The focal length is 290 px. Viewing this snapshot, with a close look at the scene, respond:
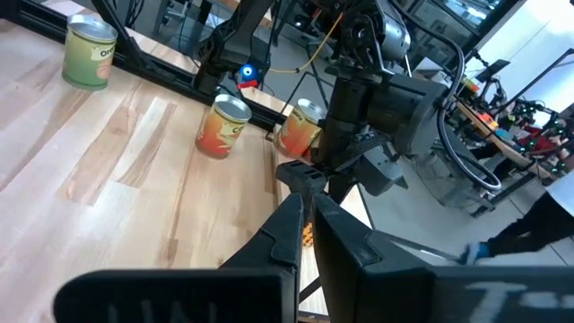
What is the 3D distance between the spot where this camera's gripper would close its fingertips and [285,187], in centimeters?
40.0

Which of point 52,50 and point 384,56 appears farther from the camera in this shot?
point 52,50

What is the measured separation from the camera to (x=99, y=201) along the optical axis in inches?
14.48

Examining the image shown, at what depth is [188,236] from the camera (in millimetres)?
398

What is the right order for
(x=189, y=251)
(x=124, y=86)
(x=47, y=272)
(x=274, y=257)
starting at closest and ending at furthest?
(x=274, y=257)
(x=47, y=272)
(x=189, y=251)
(x=124, y=86)

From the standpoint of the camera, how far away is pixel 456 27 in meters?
4.315

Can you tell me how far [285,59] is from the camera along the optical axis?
3.730 meters

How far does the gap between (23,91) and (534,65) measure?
15.941ft

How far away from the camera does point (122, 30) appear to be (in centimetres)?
54.4

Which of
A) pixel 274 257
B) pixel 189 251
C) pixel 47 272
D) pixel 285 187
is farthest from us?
pixel 285 187

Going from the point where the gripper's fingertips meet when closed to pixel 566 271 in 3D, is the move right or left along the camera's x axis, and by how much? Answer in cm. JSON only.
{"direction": "right", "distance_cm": 2.4}

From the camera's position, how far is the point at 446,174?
3.465 meters

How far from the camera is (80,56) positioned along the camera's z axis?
0.460 m

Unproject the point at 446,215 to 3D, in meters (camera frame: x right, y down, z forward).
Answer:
(1.628, 0.563, 2.922)

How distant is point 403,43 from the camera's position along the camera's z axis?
33.6cm

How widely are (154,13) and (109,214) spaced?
2.467 meters

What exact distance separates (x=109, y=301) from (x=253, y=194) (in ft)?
1.615

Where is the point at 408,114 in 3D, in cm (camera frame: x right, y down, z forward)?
(12.5, -4.6, 29.5)

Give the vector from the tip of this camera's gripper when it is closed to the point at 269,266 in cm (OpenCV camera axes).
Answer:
(-1.4, 0.3, -5.1)

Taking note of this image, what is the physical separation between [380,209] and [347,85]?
2191mm

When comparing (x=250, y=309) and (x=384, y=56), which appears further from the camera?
(x=384, y=56)

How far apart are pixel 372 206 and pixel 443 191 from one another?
1441 mm

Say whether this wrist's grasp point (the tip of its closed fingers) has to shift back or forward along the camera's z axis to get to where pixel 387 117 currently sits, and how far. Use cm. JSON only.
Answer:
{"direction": "forward", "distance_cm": 20.3}

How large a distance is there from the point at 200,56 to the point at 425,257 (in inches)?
87.04

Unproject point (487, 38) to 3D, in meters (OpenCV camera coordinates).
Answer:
(2.800, -1.677, 3.982)

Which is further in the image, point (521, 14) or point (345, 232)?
point (521, 14)

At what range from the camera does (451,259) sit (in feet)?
7.762
